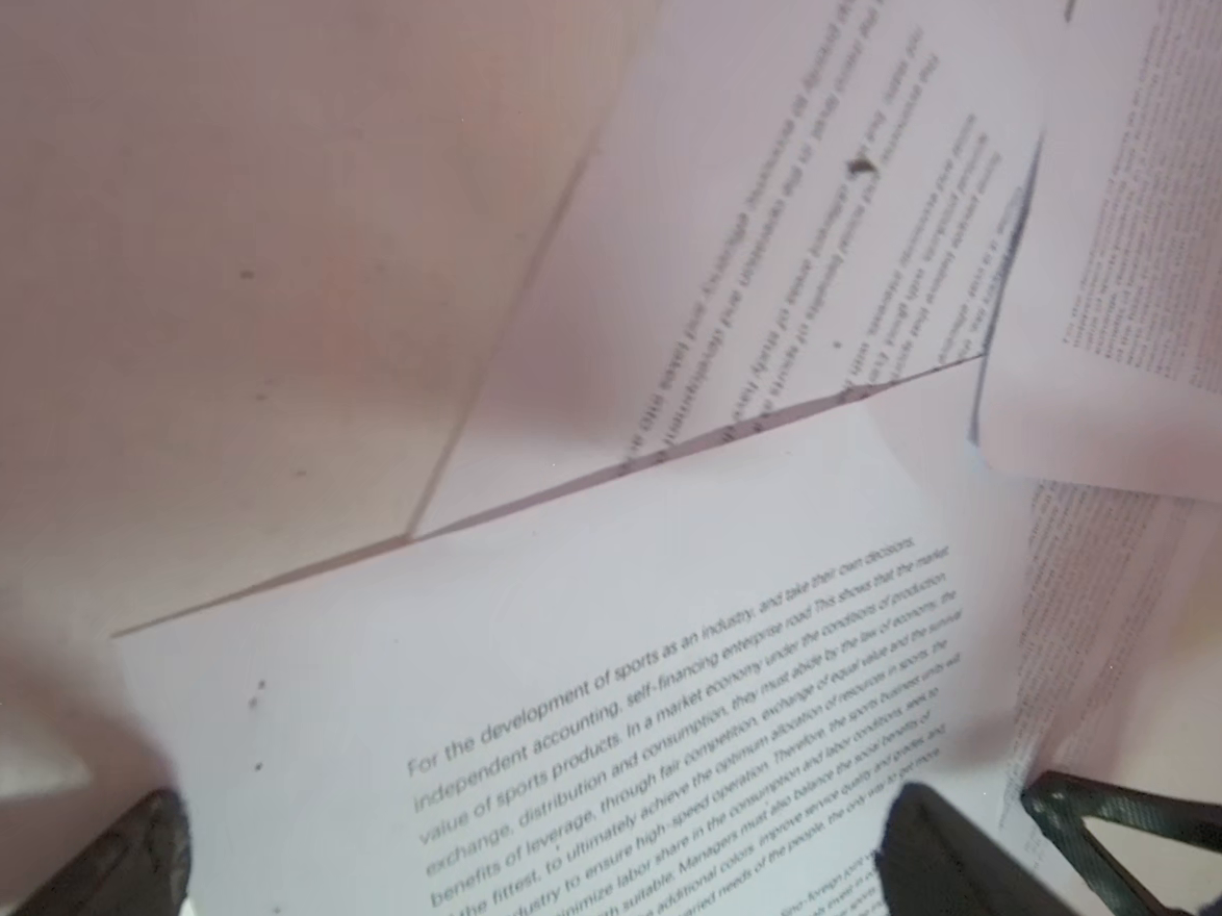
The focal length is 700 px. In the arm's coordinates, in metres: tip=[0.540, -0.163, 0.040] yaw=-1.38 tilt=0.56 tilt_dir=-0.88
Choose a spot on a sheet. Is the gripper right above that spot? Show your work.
Sheet: pixel (775, 254)
Where the gripper would land: (442, 736)
Gap right in the image ≈ 0.067 m
Gap up in the image ≈ 0.074 m
Image right, in the arm's axes = (cos(yaw), sin(yaw)) = (cos(-1.38), sin(-1.38)) = (0.190, -0.982)
Image up, in the arm's axes = (-sin(yaw), cos(yaw)) = (0.982, 0.190)
Move = gap right × image right + gap up × image up = 0.067 × (0.190, -0.982) + 0.074 × (0.982, 0.190) = (0.085, -0.052) m
Target = tip + move = (0.540, -0.163) + (0.085, -0.052) = (0.625, -0.215) m
Distance to move = √(0.085² + (-0.052)²) = 0.100 m
Lined up (within 0.02 m)? 0.100 ≥ 0.02, so no
